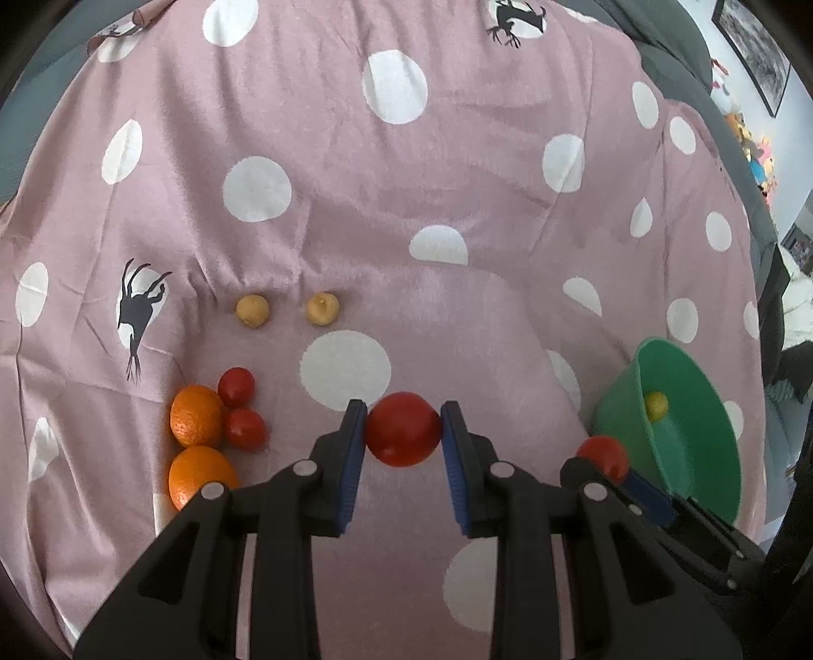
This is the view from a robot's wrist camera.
width of the red tomato?
1: 0.011 metres 2: 0.017 metres 3: 0.028 metres 4: 0.007 metres
3
Which of the pink polka-dot cloth and the red tomato is at the front, depth-wise?
1: the pink polka-dot cloth 2: the red tomato
2
